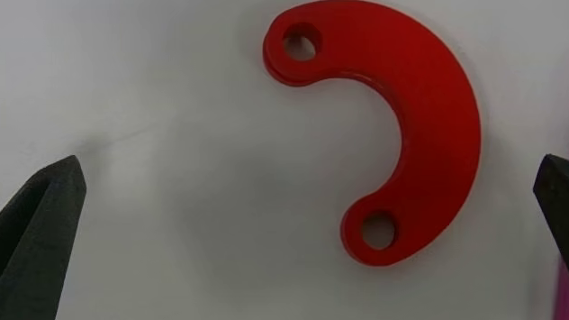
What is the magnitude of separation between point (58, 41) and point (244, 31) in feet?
0.161

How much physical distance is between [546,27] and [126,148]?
0.383ft

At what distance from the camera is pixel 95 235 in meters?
0.146

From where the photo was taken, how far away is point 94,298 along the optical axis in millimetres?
143

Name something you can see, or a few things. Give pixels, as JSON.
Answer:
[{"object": "red half-ring curve", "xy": [411, 123]}]

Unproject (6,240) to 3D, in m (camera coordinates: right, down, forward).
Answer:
(-0.045, 0.013, 0.093)

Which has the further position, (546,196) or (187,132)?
(187,132)

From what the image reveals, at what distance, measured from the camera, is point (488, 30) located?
0.160 m

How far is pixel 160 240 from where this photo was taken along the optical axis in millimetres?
146

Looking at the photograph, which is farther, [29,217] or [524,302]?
[524,302]

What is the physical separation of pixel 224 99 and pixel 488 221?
76mm

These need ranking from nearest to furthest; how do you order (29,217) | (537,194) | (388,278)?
(29,217) < (537,194) < (388,278)

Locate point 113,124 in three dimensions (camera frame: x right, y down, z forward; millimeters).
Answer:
(-44, -9, 151)

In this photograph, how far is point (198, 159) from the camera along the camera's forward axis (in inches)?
5.92

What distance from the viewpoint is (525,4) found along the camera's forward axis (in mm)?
162

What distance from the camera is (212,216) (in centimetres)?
14.8

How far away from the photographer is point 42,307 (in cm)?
9.5
